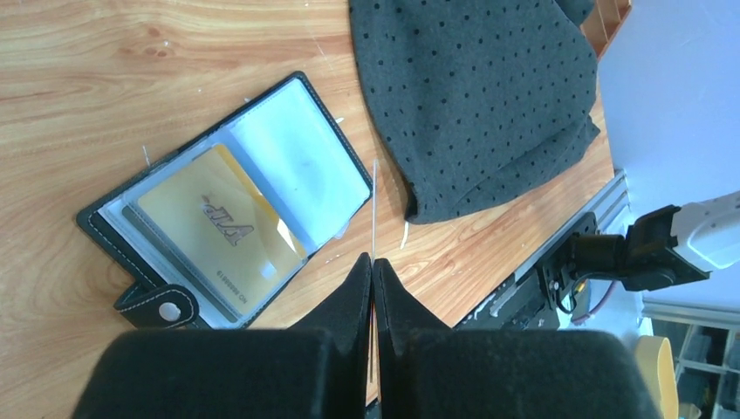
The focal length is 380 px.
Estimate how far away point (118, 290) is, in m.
0.186
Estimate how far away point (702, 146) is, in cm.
64.8
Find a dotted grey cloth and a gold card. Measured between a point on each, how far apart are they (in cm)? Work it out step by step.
Dotted grey cloth: pixel (476, 67), depth ≈ 32.4 cm
Gold card: pixel (207, 207), depth ≈ 20.6 cm
Gap across the image ≈ 21.7 cm
Depth gap = 32.4 − 20.6 = 11.8 cm
Total distance = √(gap across the image² + depth gap²) = √(21.7² + 11.8²) = 24.7 cm
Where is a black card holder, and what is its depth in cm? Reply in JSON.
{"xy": [158, 305], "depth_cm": 16.8}
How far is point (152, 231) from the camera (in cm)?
18.9
